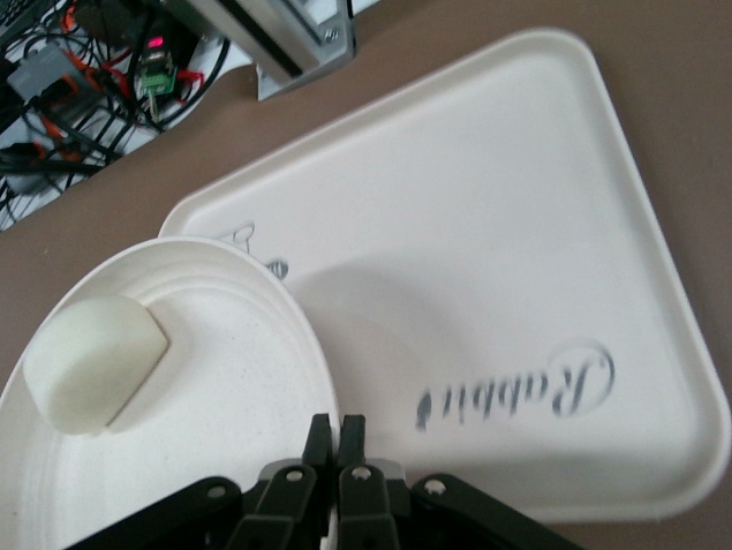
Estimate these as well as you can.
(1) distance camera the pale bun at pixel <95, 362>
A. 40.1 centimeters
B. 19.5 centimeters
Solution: B
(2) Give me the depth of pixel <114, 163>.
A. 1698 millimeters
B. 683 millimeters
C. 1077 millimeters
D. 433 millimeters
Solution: D
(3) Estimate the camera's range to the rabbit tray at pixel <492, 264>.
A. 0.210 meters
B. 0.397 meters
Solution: A
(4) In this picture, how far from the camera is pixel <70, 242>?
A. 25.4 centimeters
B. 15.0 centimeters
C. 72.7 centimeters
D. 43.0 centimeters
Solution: D
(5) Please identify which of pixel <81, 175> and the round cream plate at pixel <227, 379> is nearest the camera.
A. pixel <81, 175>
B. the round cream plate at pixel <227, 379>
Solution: B
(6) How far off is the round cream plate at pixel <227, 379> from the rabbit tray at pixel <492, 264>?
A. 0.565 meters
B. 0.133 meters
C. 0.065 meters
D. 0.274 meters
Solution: B
